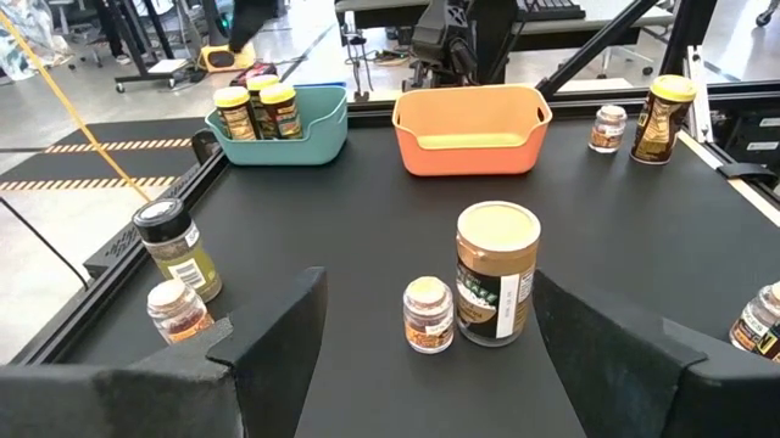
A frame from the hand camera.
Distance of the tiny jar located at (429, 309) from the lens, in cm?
30.9 cm.

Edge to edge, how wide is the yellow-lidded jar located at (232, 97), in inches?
1.9 in.

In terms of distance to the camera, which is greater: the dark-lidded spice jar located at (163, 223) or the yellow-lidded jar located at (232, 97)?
The yellow-lidded jar.

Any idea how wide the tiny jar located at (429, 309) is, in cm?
3.9 cm.

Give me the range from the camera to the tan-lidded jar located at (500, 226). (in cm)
28.9 cm.

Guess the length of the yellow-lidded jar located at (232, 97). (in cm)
7.8 cm.

